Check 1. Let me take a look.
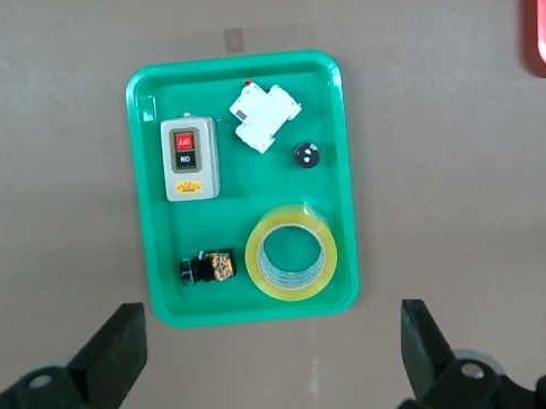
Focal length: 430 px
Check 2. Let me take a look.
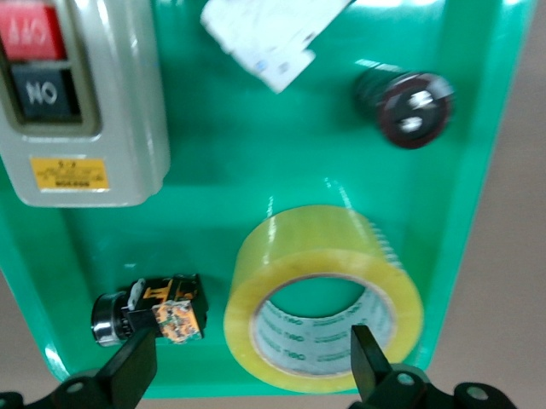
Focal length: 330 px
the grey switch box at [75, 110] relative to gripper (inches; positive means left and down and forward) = +2.6, -4.0, -1.2
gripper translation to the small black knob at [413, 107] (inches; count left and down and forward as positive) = -2.5, -4.1, -1.2
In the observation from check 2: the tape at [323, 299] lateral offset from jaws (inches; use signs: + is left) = -1.8
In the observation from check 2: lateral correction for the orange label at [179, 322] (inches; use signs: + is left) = +1.9
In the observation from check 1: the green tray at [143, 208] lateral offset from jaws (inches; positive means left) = +7.3
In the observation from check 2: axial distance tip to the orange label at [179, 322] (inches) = 1.6
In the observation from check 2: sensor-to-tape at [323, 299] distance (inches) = 9.3
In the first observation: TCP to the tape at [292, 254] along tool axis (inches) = 15.4
